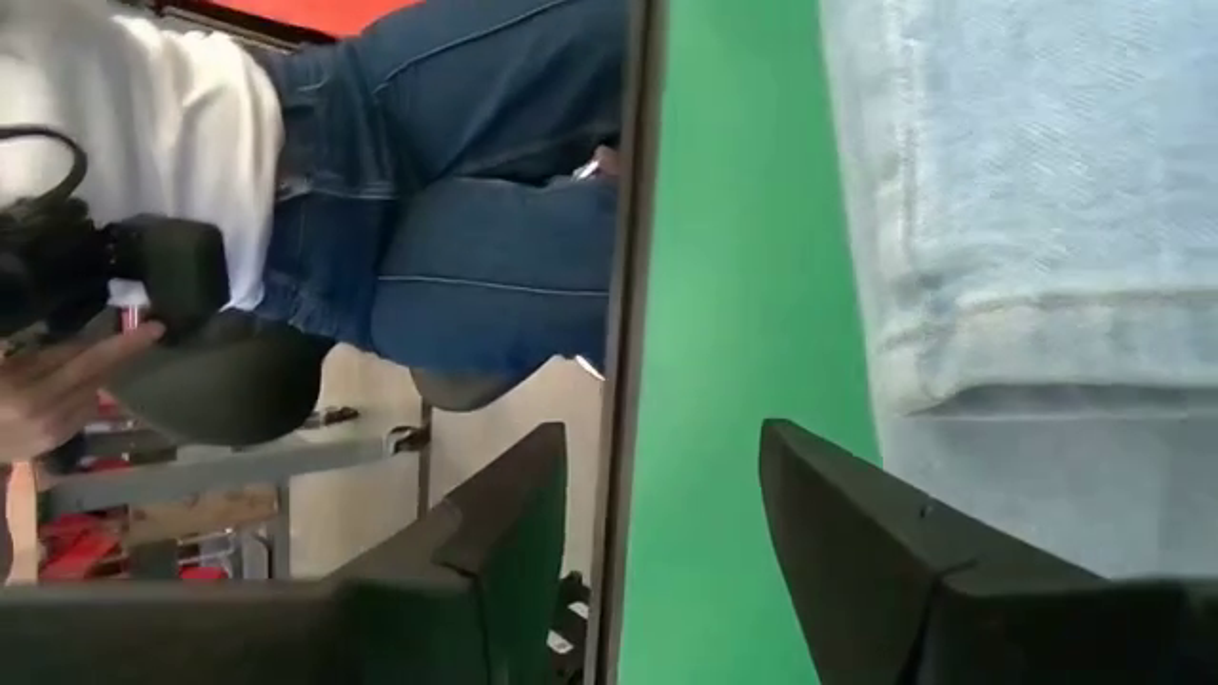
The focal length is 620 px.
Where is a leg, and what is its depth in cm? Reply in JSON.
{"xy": [497, 267], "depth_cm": 51.7}
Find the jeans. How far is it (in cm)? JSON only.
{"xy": [442, 255], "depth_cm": 53.4}
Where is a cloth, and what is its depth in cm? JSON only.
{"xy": [1030, 105], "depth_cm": 13.4}
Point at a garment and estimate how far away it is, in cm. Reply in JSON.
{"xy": [158, 96], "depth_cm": 44.0}
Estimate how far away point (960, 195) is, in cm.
14.4
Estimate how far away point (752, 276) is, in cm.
19.1
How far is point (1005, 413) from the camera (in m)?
0.139
